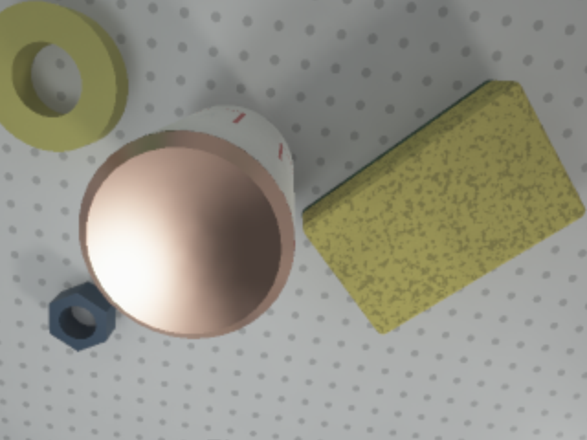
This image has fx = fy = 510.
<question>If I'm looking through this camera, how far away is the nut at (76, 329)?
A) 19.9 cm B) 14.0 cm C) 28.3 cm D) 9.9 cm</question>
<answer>C</answer>
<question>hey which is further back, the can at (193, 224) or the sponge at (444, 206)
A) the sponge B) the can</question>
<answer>A</answer>
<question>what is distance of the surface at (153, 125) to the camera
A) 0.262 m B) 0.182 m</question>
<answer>A</answer>
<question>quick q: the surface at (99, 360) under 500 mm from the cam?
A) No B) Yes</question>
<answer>B</answer>
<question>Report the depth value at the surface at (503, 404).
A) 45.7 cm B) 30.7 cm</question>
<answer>B</answer>
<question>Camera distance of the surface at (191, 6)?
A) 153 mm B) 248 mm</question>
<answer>B</answer>
